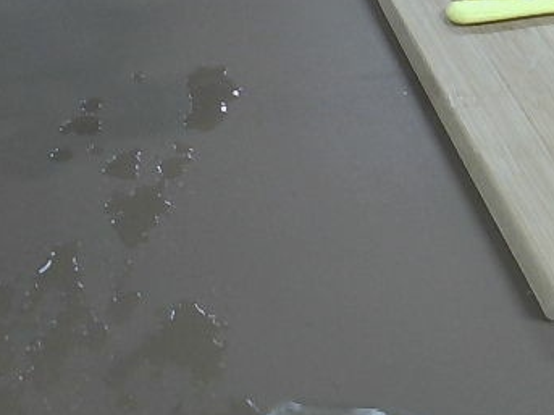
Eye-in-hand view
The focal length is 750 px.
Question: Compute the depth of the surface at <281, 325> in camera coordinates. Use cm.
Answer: About 34.9 centimetres.

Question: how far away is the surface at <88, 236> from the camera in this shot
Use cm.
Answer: I'd say 38.2 centimetres.

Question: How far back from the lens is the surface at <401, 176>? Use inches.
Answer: Approximately 16.4 inches.

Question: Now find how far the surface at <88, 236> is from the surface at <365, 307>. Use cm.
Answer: Around 14.5 centimetres.

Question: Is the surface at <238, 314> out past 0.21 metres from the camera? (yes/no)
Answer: yes

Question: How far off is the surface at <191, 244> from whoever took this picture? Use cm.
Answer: The surface at <191, 244> sits about 38.0 centimetres away.

